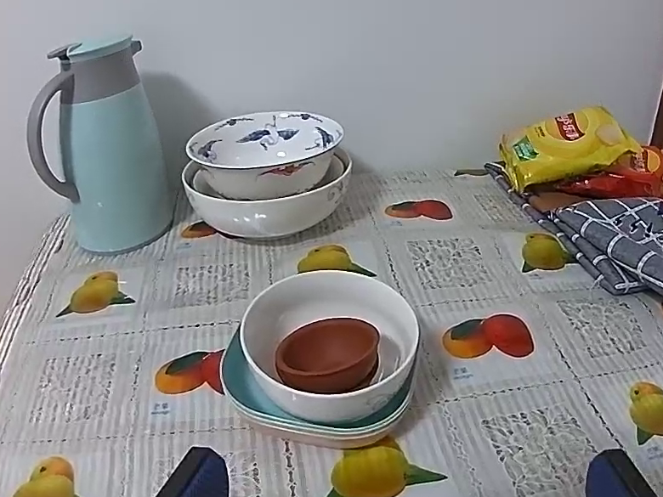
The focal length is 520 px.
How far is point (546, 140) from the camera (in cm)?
65.7
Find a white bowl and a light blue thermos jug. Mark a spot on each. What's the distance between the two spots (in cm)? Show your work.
White bowl: at (323, 294), depth ≈ 39.5 cm
Light blue thermos jug: at (116, 190), depth ≈ 49.4 cm
Offset in the image plane ≈ 27.9 cm
Depth offset = 49.4 − 39.5 = 9.9 cm
Distance = √(offset in the image plane² + depth offset²) = √(27.9² + 9.9²) = 29.6 cm
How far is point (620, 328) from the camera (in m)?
0.486
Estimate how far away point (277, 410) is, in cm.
34.7
